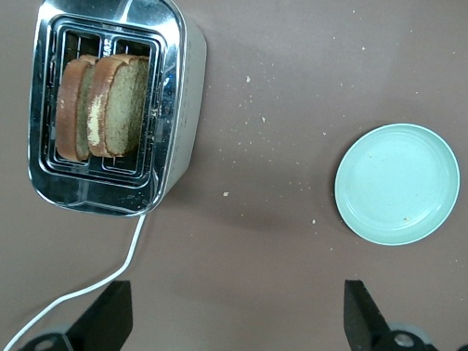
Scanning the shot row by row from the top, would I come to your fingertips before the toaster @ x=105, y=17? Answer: No.
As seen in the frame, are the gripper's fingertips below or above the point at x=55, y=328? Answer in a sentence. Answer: In the frame, the gripper's fingertips are above the point at x=55, y=328.
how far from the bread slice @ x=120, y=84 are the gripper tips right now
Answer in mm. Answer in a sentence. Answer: It measures 257 mm.
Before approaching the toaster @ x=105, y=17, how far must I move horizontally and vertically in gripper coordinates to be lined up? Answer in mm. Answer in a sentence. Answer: Move the gripper 147 mm left and 179 mm up.
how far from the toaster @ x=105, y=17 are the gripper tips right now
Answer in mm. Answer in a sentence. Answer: It measures 312 mm.
